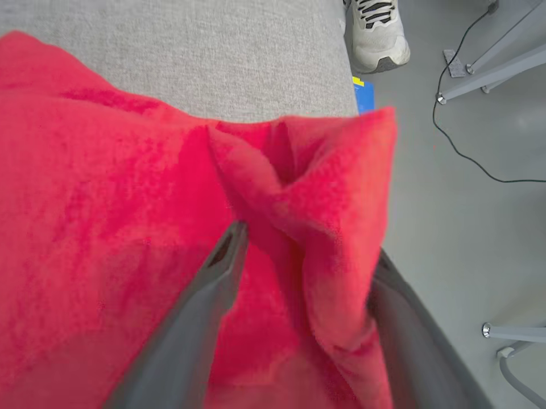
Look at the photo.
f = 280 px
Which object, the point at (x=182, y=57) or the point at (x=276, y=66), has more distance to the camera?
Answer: The point at (x=276, y=66)
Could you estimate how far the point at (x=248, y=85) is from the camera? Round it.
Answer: About 19cm
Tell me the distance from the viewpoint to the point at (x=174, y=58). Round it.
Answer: About 17cm
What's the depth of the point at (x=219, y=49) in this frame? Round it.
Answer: About 19cm
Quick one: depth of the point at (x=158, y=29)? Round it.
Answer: About 17cm
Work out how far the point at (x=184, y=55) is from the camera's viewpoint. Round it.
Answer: About 18cm
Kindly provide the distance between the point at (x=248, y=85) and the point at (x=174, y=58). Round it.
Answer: About 5cm
